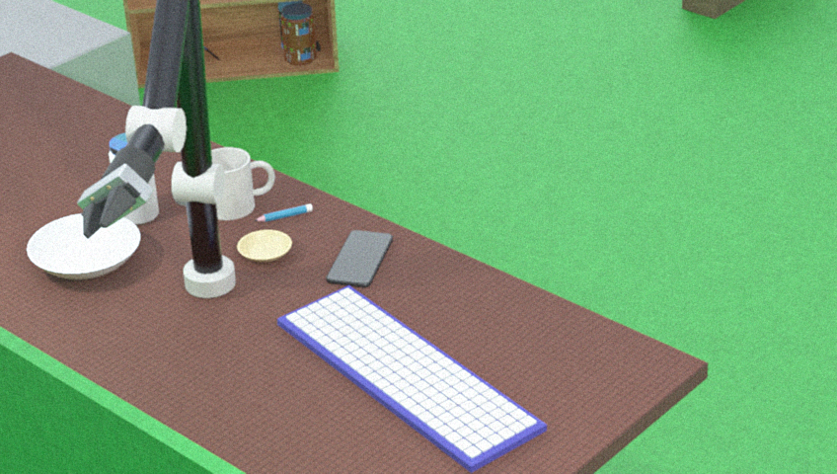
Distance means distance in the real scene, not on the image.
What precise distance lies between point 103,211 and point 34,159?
2.896ft

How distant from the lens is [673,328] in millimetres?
3615

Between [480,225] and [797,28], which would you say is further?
[797,28]

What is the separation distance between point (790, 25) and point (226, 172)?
2558 millimetres

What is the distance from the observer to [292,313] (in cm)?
248.6

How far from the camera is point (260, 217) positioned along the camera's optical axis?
8.946 ft

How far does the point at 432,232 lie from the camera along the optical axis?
3964 millimetres

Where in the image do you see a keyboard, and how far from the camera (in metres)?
(413, 378), 2.346 metres

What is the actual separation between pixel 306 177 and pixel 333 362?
183.7 centimetres

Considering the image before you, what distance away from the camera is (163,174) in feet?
9.42

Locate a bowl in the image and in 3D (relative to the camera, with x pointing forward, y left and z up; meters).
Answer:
(79, 253), at (2.666, 0.525, -0.025)

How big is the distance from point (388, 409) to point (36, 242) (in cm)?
67.7

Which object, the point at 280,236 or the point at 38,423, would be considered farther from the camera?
the point at 280,236

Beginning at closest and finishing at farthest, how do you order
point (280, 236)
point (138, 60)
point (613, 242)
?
point (280, 236)
point (613, 242)
point (138, 60)

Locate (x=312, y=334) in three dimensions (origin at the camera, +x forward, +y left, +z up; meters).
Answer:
(2.441, 0.150, -0.138)

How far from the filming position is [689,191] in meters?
4.08

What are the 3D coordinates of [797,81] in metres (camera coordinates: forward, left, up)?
(4.533, -0.996, 0.409)

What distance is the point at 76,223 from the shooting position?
269.5cm

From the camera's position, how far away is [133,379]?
2393mm
